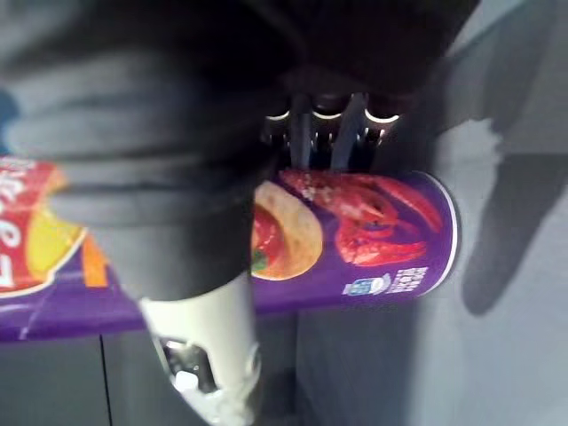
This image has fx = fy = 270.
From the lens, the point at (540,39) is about 3.8in away.
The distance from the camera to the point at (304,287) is 4.1in.
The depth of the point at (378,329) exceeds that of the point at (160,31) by 5.9in.
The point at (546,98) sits 3.8in from the camera.
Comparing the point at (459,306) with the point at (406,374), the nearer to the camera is the point at (459,306).
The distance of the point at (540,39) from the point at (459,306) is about 4.5in.
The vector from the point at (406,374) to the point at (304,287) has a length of 4.6in.
